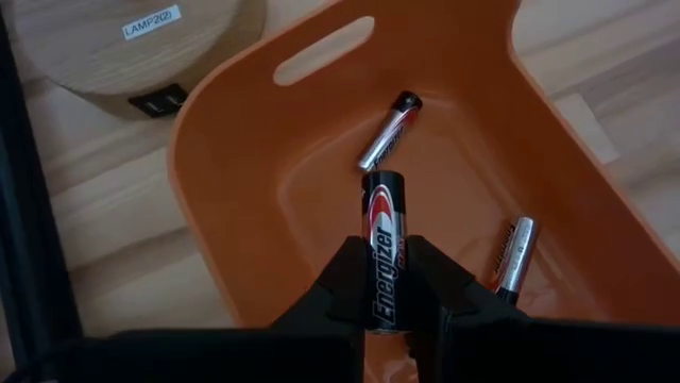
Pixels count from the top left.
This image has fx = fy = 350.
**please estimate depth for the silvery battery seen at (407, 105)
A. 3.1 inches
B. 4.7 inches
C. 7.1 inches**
C

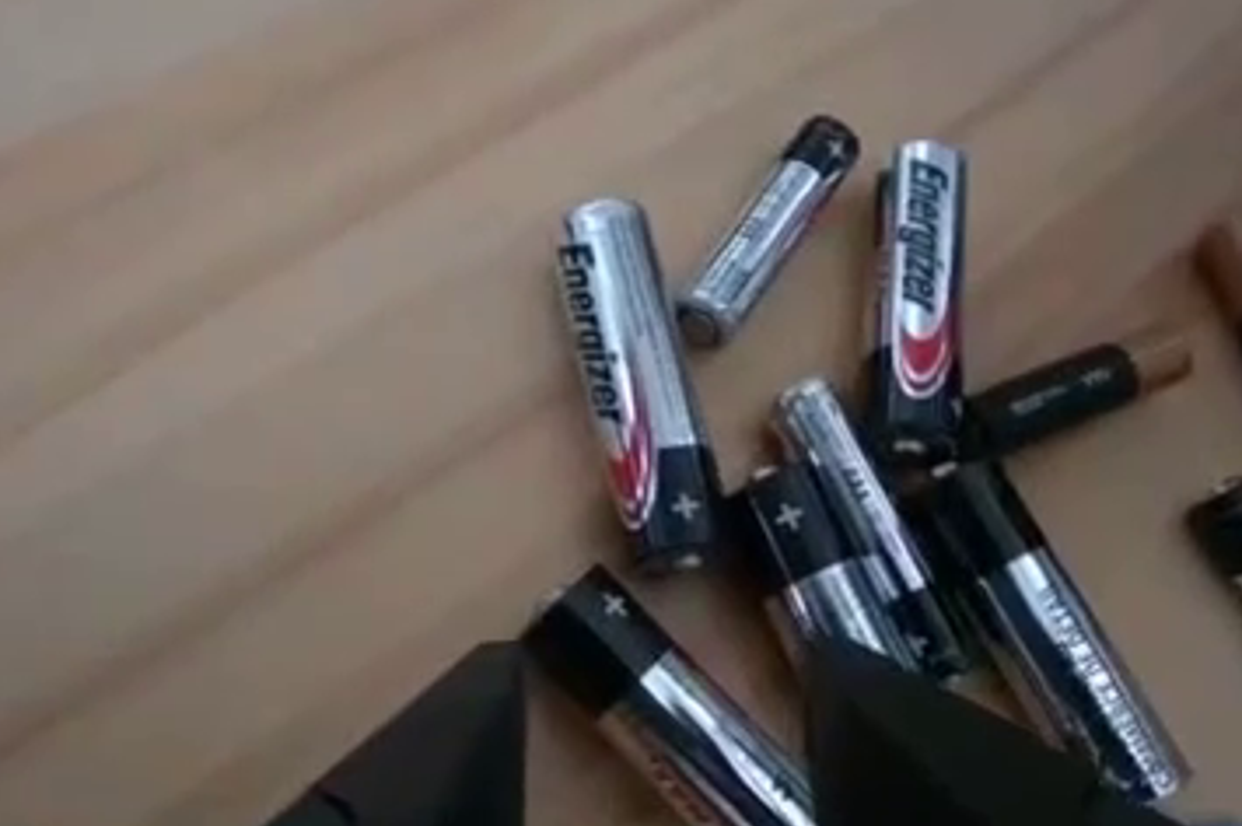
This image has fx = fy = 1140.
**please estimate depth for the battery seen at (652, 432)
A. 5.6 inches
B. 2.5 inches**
A

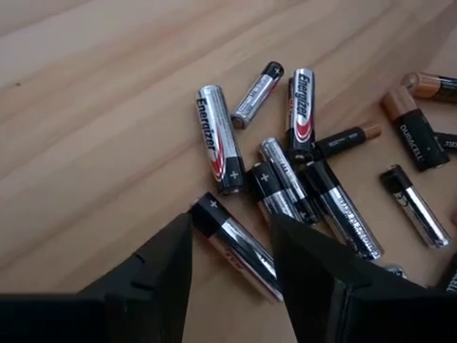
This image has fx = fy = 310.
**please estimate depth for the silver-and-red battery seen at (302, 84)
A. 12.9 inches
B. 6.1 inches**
B

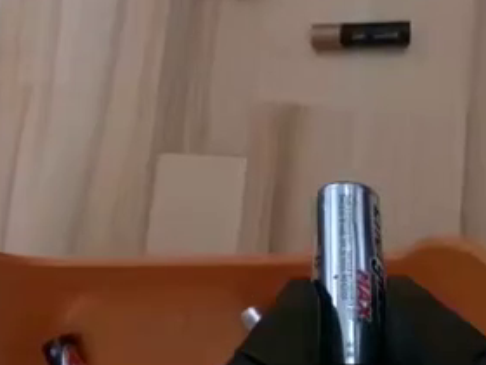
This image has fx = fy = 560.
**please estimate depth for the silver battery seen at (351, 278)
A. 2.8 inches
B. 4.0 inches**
B

